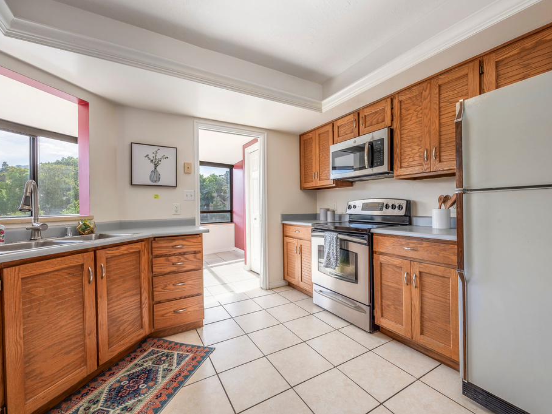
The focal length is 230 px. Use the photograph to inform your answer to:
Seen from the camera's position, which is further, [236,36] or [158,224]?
[158,224]

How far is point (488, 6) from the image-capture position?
53.5 inches

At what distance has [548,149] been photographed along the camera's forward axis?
1082mm

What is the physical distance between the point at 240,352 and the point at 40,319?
129 cm

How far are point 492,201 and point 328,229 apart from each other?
139 cm

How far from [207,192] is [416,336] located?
515 centimetres

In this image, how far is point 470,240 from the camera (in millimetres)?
1335

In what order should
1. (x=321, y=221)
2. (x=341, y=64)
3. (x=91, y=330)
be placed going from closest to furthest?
(x=91, y=330)
(x=341, y=64)
(x=321, y=221)

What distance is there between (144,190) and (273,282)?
2063mm

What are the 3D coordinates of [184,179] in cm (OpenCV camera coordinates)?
(-109, -33, 272)

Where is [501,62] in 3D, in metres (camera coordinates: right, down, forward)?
(1.54, -0.98, 1.58)

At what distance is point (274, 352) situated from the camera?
1.84 metres

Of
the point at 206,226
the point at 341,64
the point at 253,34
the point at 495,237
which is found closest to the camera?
the point at 495,237

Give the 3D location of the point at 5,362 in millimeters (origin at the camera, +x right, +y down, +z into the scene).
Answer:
(-1313, 757, 1105)

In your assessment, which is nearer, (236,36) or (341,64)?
(236,36)

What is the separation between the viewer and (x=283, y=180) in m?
3.42

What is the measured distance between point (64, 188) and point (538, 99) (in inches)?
149

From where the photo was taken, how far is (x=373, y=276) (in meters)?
2.09

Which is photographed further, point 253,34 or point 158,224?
point 158,224

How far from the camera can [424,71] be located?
1.88 meters

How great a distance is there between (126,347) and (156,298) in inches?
15.8

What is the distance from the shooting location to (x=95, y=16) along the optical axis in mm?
1636

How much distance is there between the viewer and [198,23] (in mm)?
1785
